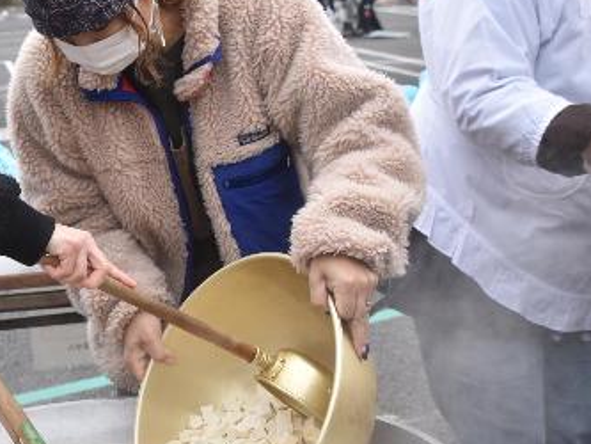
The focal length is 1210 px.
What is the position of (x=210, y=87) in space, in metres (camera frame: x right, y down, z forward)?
(-0.16, -0.25, 2.24)

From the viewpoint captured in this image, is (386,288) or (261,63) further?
(386,288)

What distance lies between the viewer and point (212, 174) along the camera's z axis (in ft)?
7.40

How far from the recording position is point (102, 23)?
6.53 feet

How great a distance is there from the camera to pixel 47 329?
4.09 m

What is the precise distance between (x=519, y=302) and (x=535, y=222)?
0.17 meters

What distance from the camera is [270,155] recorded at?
7.53ft

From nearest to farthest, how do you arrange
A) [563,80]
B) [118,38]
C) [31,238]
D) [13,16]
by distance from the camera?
1. [31,238]
2. [118,38]
3. [563,80]
4. [13,16]

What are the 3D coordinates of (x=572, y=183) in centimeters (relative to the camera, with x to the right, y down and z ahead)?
(58, -8, 261)

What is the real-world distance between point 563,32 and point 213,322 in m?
0.96

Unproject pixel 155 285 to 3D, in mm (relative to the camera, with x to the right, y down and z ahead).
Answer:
(-262, 118, 2252)

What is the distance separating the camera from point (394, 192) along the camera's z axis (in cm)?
209

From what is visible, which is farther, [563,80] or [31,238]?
[563,80]

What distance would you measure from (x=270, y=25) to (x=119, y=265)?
1.71 ft

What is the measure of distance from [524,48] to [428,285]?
23.7 inches

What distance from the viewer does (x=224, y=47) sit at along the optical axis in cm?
223

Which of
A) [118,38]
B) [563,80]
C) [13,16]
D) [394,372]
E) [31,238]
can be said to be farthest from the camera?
[13,16]

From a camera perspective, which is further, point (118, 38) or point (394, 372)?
point (394, 372)

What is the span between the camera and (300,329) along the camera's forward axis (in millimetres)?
2167

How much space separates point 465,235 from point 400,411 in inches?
88.4

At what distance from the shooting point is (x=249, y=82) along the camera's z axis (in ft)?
7.33

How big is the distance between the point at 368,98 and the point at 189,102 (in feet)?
1.08

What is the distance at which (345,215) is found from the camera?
6.59 ft
